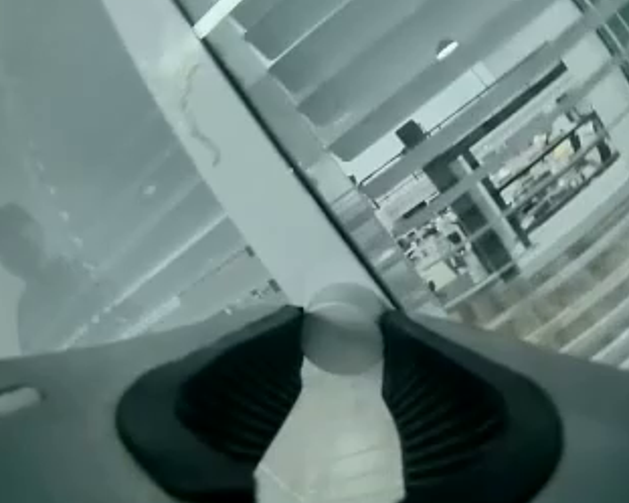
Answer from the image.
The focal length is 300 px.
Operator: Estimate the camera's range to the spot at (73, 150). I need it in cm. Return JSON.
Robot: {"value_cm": 16.2}
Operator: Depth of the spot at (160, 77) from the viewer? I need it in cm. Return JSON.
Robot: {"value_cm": 11.4}
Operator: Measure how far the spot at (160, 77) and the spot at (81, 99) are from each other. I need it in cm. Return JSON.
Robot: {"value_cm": 8.6}
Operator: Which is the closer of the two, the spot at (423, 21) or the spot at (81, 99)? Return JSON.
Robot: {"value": "spot at (423, 21)"}
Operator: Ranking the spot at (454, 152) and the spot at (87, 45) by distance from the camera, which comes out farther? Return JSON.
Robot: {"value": "spot at (87, 45)"}
